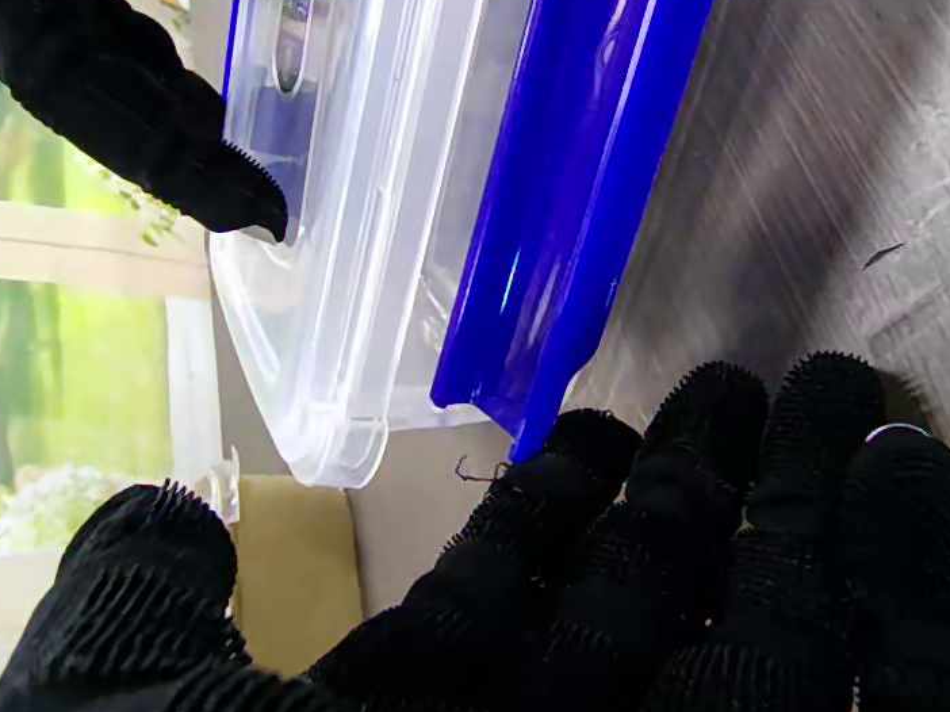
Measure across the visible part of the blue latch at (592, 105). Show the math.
Actual span ≈ 2.8 cm
Edge pixels: (513, 82), (672, 130)
Span in the image = √((672 − 513)² + (130 − 82)²) = 166 px
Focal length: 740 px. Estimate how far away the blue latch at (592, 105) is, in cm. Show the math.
Distance from the camera = focal length × actual span ÷ span in the image = 740 × 2.8 ÷ 166 = 12.5 cm
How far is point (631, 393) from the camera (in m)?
0.169
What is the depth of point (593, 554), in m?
0.109
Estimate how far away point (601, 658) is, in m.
0.095
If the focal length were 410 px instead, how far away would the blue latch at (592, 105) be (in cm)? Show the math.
Distance from the camera = focal length × actual span ÷ span in the image = 410 × 2.8 ÷ 166 = 6.9 cm
